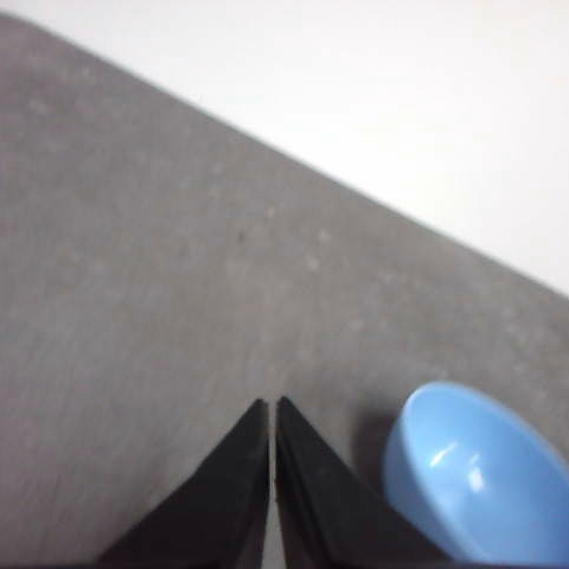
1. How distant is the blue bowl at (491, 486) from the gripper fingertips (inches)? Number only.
11.0
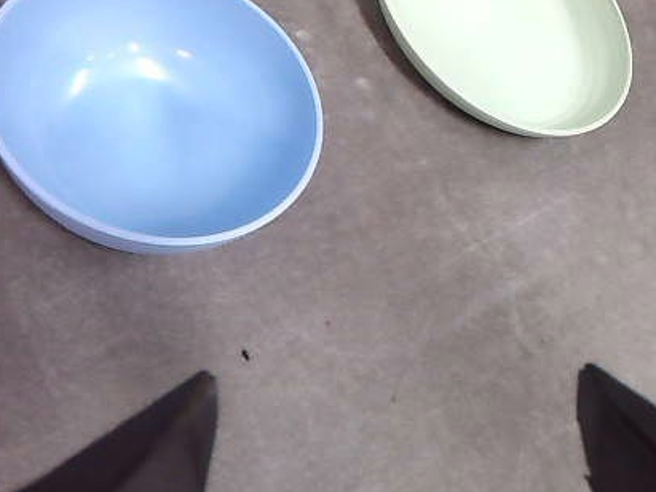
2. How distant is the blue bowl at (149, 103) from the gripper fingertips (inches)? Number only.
10.2
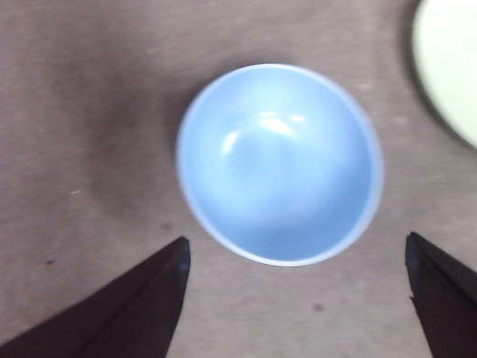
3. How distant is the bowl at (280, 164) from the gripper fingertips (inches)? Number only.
7.7
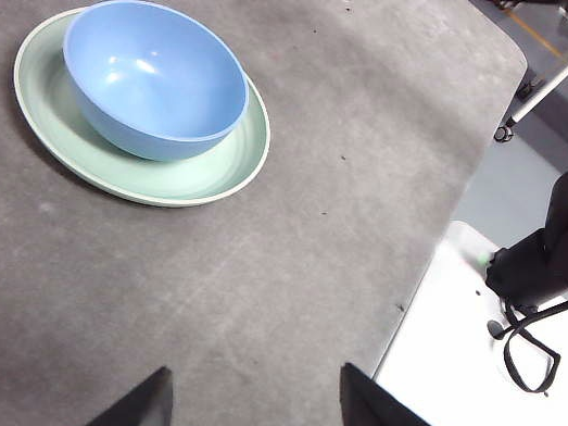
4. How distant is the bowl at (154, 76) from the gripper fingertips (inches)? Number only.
14.4
